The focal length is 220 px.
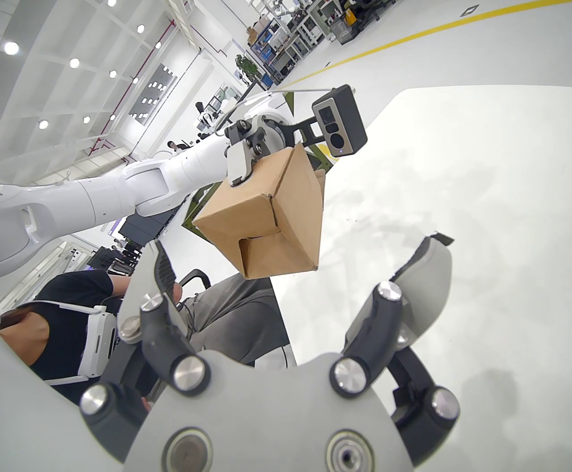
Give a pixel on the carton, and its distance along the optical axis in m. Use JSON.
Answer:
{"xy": [268, 219], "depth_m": 0.159}

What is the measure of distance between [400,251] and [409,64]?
6.443 ft

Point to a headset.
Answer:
[100, 344]

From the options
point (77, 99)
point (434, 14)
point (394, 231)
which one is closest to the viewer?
point (394, 231)

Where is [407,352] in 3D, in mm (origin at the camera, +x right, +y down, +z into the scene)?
(48, 50, 77)

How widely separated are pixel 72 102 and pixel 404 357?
580.7cm

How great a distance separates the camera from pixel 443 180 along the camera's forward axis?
338mm

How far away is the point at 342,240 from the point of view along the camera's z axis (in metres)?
0.438

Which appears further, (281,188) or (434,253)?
(281,188)

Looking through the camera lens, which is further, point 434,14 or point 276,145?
point 434,14

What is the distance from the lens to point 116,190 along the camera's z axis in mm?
379

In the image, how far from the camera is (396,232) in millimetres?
357

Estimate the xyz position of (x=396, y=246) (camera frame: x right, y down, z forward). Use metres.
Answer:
(0.189, 0.039, 0.345)

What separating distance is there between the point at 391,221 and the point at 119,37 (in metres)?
5.850

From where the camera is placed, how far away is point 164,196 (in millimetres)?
409

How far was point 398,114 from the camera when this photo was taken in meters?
0.502

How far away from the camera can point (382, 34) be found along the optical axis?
86.39 inches

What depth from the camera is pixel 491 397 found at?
7.03 inches

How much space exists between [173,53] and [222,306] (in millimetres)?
6271
